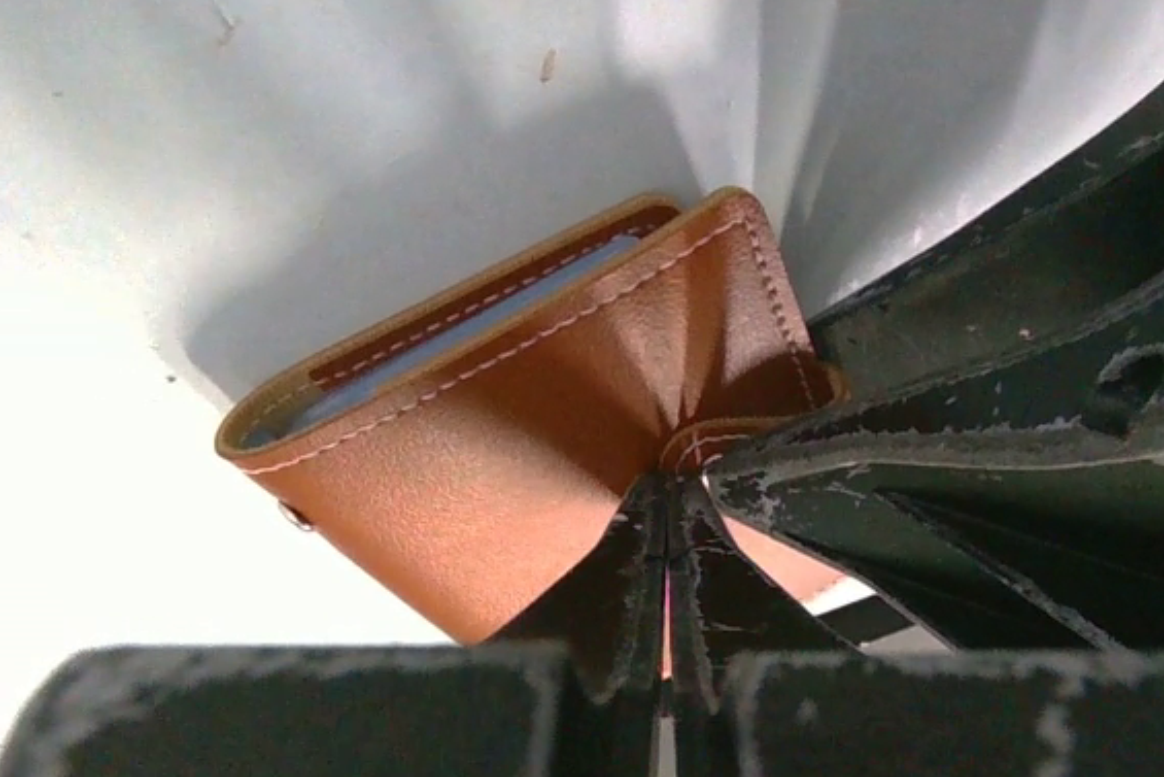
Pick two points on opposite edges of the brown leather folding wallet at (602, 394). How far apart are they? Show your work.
Physical size ≈ 7.5 cm
Opposite edges: (321, 535), (791, 300)
Size in pixels = √((791 - 321)² + (535 - 300)²) = 525 px
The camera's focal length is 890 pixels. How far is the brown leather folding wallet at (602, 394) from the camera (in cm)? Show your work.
Depth = focal length · physical size / size in pixels = 890 · 7.5 / 525 = 12.7 cm
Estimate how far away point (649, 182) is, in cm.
12.7
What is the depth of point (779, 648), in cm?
8.1
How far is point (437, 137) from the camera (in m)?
0.112
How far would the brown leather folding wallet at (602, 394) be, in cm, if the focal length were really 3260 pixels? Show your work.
Depth = focal length · physical size / size in pixels = 3260 · 7.5 / 525 = 46.6 cm
